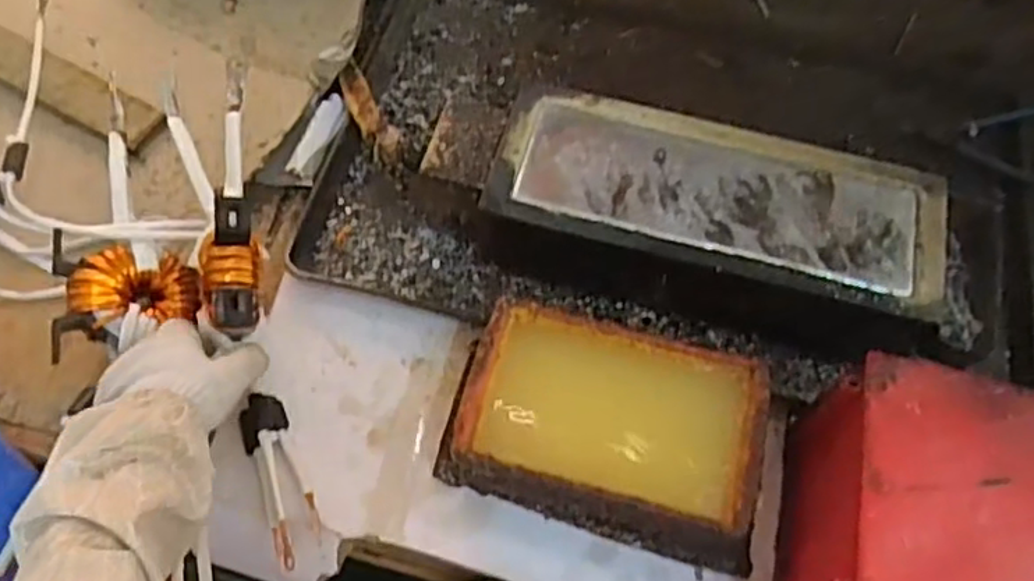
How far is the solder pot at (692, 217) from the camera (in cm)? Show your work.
Edge pixels: (501, 142), (948, 253)
True span ≈ 36.6 cm
Span in the image = √((948 − 501)² + (253 − 142)²) = 461 px
Focal length ≈ 810 px
Depth = focal length × true span / span in the image = 810 × 36.6 / 461 = 64.3 cm
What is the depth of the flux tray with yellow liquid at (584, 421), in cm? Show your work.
Edge pixels: (457, 396), (761, 479)
True span ≈ 22.2 cm
Span in the image = √((761 − 457)² + (479 − 396)²) = 315 px
Depth = focal length × true span / span in the image = 810 × 22.2 / 315 = 57.1 cm
